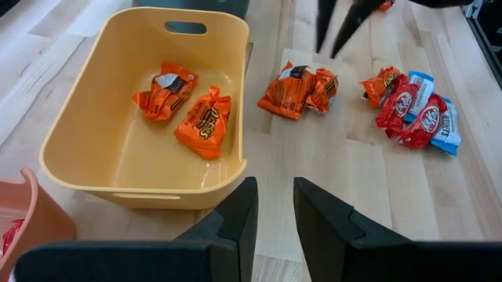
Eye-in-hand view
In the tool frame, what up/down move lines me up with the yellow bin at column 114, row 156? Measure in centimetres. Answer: Down by 4.3 centimetres
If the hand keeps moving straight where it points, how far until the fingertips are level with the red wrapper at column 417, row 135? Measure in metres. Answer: 0.173 metres
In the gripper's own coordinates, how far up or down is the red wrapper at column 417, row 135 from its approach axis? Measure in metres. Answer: Down by 0.033 metres
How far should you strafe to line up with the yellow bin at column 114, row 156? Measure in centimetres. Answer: Left by 15.0 centimetres
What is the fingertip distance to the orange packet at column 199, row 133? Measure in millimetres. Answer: 161 millimetres
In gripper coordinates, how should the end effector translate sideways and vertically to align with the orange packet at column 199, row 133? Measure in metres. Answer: Left by 0.064 metres, down by 0.022 metres
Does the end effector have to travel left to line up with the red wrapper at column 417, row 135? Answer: No
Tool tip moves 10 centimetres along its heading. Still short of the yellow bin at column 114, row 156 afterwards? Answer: Yes
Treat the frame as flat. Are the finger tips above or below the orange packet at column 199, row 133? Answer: Below
